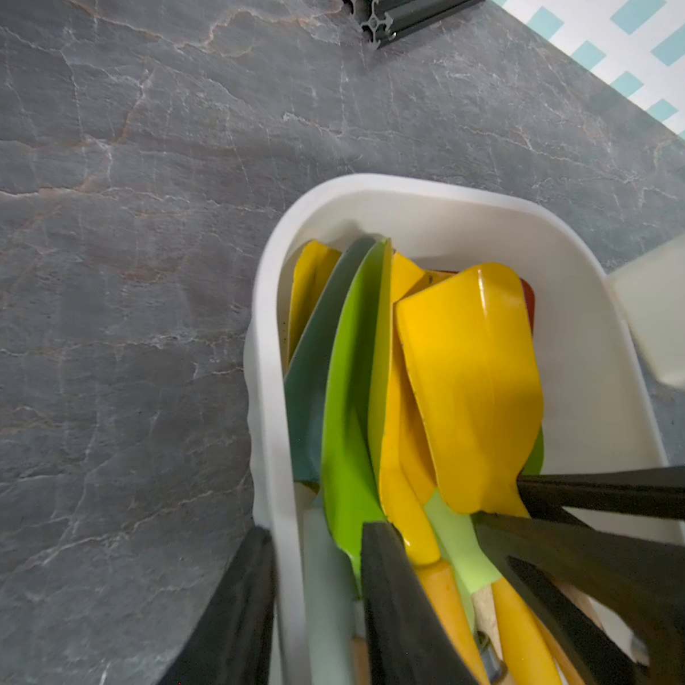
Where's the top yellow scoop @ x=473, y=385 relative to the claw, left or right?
I'm going with right.
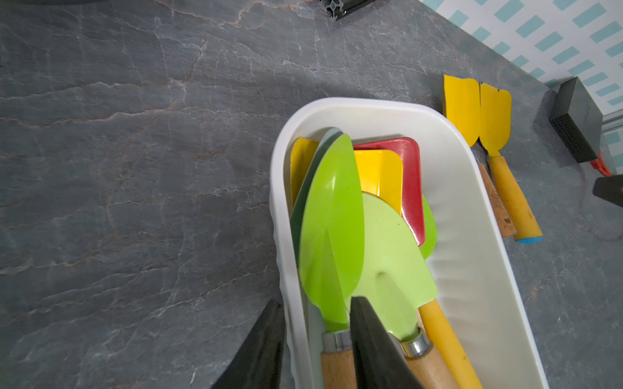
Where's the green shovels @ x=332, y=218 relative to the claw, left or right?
I'm going with right.
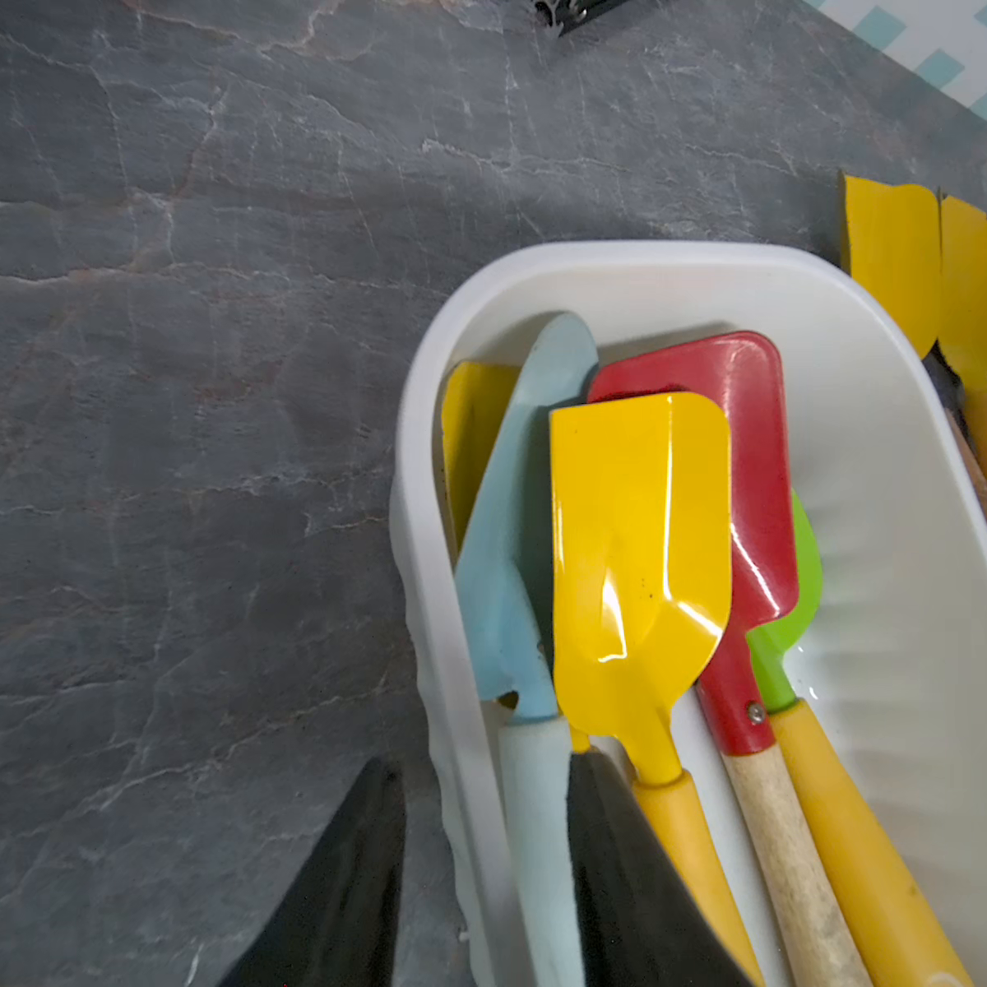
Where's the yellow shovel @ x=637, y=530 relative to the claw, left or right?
I'm going with right.
